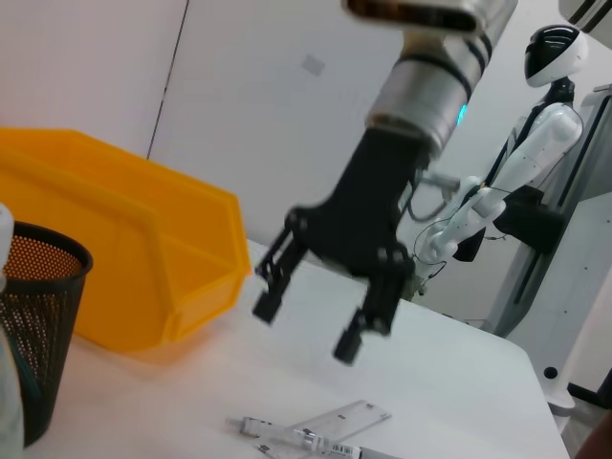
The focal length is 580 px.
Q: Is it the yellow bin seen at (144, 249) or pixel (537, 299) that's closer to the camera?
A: yellow bin seen at (144, 249)
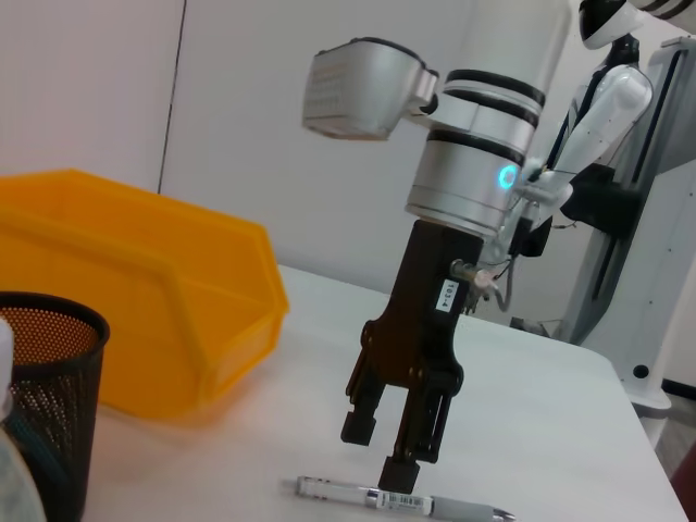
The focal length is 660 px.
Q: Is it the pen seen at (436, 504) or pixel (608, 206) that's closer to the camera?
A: pen seen at (436, 504)
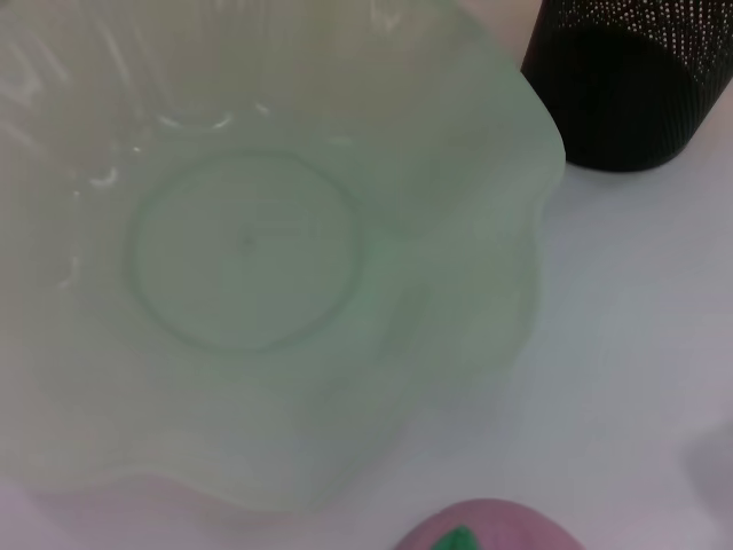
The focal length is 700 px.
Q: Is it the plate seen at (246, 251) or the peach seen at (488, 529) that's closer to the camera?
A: peach
